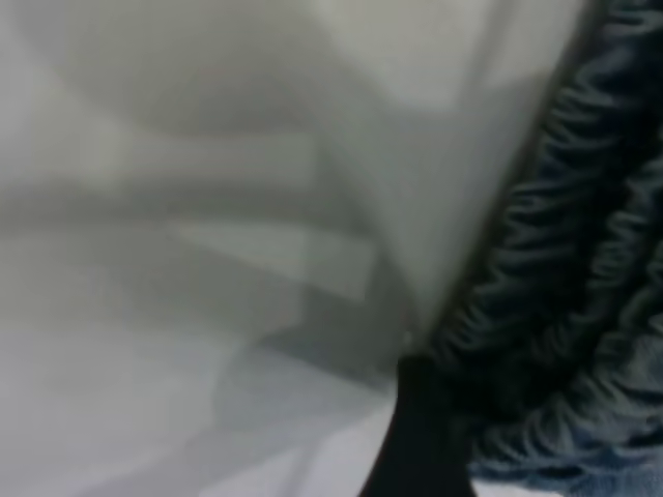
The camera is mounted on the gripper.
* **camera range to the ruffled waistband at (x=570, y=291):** 12 cm
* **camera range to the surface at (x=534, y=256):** 12 cm
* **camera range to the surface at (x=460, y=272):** 12 cm
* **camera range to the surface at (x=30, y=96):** 7 cm
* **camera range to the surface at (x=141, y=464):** 11 cm
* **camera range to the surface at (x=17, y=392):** 9 cm
